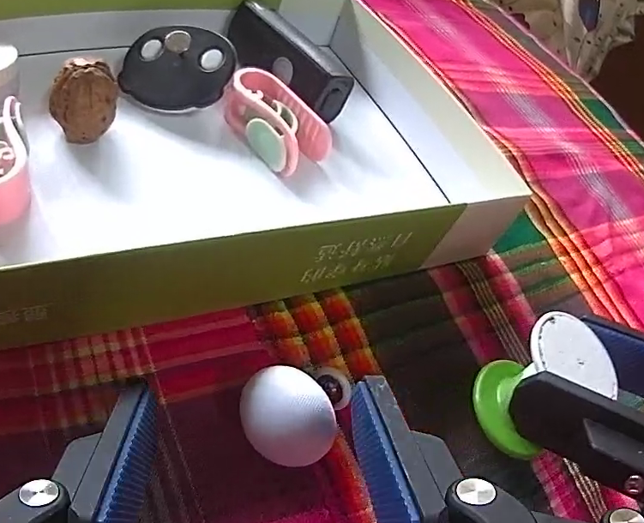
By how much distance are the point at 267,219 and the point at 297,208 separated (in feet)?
0.044

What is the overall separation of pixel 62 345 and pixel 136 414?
43 millimetres

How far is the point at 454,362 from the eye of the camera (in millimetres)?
167

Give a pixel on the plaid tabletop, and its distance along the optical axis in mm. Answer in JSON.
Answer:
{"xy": [581, 120], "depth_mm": 337}

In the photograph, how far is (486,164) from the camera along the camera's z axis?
19.5 centimetres

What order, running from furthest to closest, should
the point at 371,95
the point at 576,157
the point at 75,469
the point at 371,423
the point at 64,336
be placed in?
the point at 576,157 > the point at 371,95 > the point at 64,336 > the point at 371,423 > the point at 75,469

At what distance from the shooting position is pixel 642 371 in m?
0.135

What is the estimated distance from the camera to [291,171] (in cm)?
18.7

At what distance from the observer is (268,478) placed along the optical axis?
0.126 meters

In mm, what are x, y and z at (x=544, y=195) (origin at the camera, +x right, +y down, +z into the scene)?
(113, -33, 250)

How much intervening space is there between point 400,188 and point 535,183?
9.0 cm

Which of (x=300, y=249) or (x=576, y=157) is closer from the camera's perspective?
(x=300, y=249)

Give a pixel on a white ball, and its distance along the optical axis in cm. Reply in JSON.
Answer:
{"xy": [285, 416], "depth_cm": 11.6}

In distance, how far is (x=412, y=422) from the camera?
14.9 cm

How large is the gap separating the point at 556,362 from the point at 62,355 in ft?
0.427

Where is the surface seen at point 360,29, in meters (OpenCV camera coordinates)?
(0.021, -0.114, 0.243)

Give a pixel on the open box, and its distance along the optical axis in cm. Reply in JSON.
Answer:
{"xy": [118, 296], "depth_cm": 12.2}

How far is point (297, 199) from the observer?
18.9 centimetres

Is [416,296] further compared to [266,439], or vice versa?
[416,296]

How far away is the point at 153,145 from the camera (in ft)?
0.599
